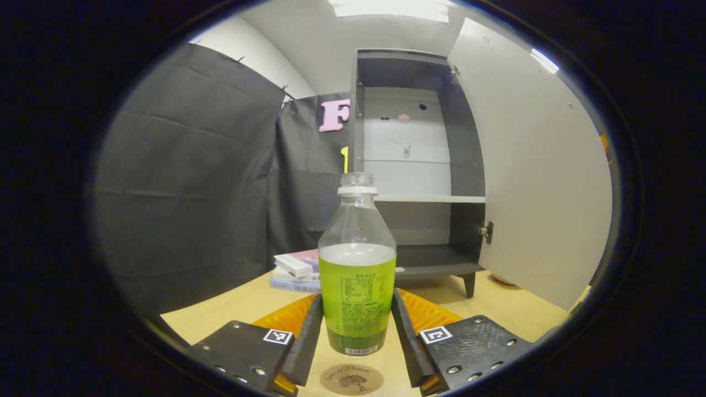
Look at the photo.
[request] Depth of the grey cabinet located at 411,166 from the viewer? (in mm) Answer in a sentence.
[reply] The distance between the lens and the grey cabinet located at 411,166 is 692 mm.
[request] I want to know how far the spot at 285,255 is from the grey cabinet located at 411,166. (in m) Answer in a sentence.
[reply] The real-world distance between the spot at 285,255 and the grey cabinet located at 411,166 is approximately 0.660 m.
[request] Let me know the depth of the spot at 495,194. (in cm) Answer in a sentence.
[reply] The camera sees the spot at 495,194 at a depth of 32.7 cm.
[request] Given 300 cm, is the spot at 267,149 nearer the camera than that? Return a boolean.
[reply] True
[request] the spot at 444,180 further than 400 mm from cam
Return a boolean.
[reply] True
